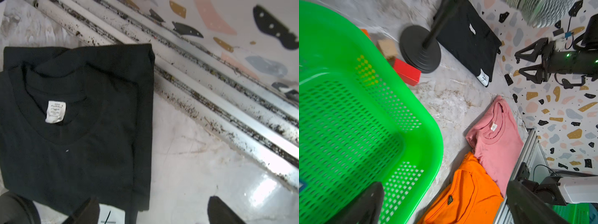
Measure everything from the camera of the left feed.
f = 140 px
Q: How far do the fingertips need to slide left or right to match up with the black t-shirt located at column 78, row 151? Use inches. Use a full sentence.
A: Measured left/right from the fingertips, the black t-shirt located at column 78, row 151 sits 4.2 in to the left.
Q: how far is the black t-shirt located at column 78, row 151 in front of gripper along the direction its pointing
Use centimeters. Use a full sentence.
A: The axial distance from the jaws to the black t-shirt located at column 78, row 151 is 9.5 cm.
